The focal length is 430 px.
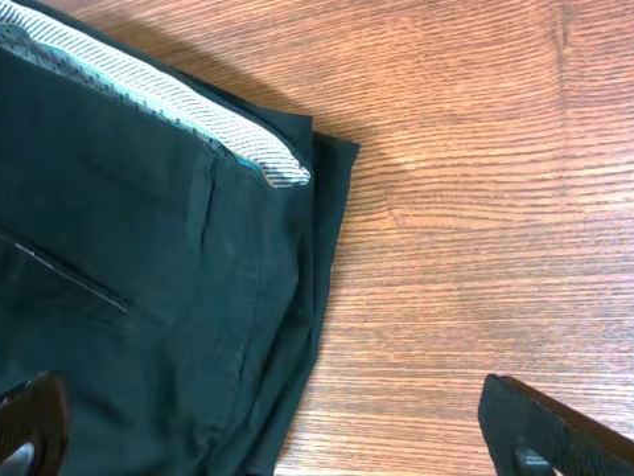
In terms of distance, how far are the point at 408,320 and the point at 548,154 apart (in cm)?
9.8

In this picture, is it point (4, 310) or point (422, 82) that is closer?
point (422, 82)

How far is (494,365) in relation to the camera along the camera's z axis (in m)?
0.21

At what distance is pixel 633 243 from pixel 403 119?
111 mm

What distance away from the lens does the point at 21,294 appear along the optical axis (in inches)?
10.03

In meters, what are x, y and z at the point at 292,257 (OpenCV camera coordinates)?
(-0.013, 0.010, 0.215)

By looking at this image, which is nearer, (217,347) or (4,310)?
(217,347)

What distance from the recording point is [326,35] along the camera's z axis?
0.21 m

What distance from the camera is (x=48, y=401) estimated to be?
0.08 metres

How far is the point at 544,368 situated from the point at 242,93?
196 millimetres

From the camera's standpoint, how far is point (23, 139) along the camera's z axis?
0.814 feet

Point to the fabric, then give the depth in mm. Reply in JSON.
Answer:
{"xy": [105, 266], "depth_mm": 243}

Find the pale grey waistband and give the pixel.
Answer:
(131,66)

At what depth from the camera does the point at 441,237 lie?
0.21 metres

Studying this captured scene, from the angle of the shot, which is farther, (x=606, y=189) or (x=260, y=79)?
(x=260, y=79)

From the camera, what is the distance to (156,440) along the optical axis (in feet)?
0.80

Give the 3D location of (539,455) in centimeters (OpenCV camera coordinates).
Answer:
(4.0, 3.9, 8.0)

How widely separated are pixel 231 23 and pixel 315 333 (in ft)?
0.54

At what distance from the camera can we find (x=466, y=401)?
211 millimetres
